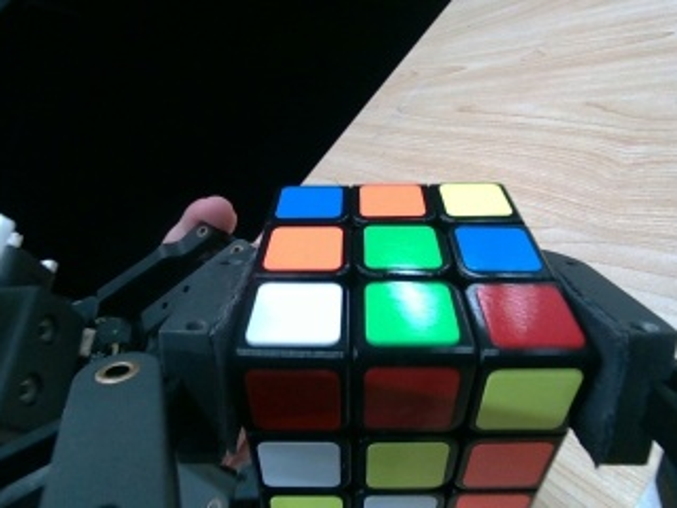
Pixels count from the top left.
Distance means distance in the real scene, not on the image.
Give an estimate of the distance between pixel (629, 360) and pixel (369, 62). From pixel (629, 360) to pixel (369, 62) it is 1184 millimeters.
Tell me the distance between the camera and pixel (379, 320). The camera depth at pixel (379, 320) is 76 millimeters.
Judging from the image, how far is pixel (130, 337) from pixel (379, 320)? From pixel (130, 337) to pixel (379, 320) it is 120 millimeters.
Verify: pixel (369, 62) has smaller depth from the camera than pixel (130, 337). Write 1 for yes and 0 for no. 0
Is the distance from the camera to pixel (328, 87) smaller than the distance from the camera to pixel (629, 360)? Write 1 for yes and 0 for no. 0
